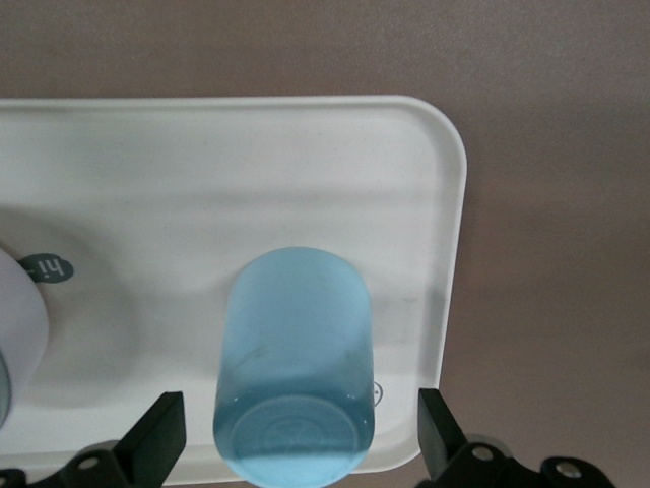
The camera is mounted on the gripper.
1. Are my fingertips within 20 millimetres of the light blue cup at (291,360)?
no
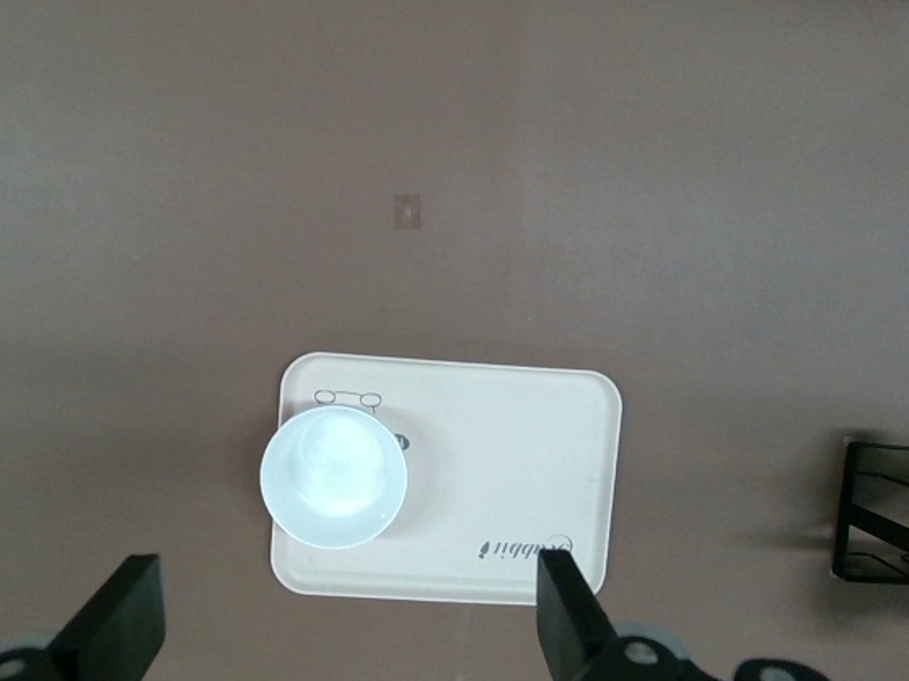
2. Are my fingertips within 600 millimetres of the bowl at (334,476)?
yes
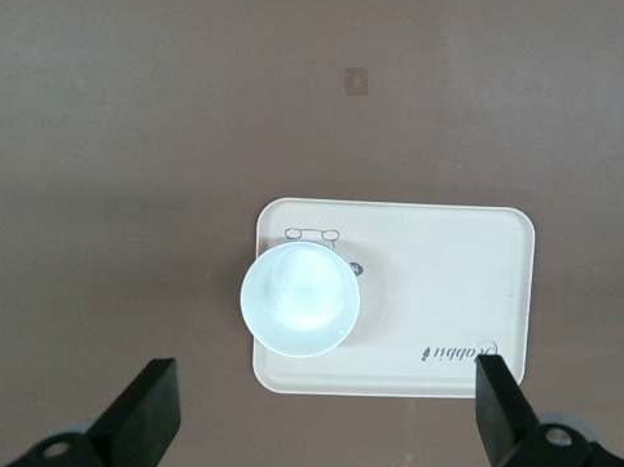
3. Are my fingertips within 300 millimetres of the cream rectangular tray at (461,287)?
no
